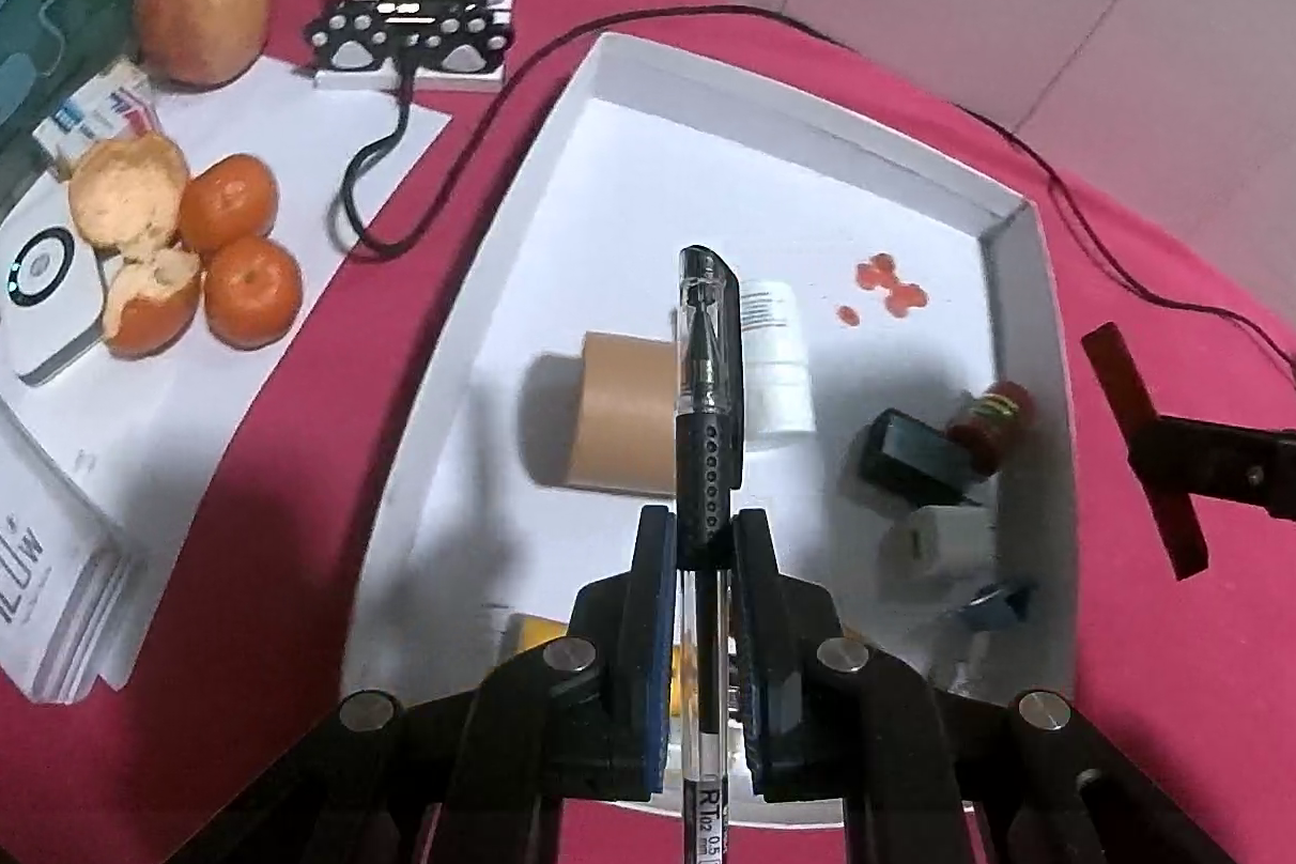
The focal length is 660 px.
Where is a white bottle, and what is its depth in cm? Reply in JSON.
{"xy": [776, 358], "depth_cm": 23.7}
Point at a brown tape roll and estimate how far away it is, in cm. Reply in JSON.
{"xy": [627, 422], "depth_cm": 19.9}
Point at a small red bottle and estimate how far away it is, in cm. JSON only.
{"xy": [996, 417], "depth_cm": 26.8}
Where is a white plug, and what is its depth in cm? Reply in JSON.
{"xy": [937, 540], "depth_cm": 23.6}
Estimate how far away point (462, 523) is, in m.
0.214
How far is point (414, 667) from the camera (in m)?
0.187
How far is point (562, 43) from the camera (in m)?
0.337
